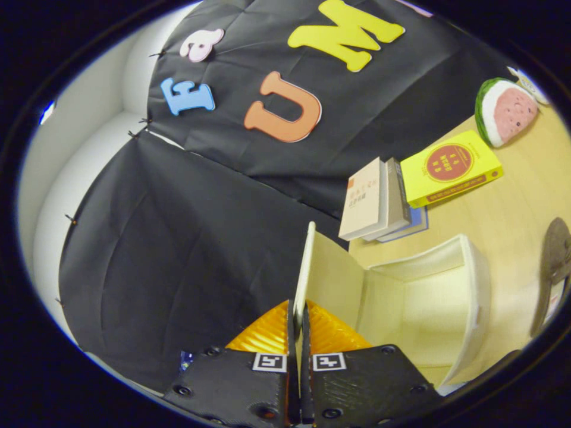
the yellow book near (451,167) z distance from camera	33.3 cm
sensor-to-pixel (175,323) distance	67.5 cm
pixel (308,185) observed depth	100.0 cm
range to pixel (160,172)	99.7 cm
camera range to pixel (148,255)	77.8 cm
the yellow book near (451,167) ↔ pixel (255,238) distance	94.4 cm
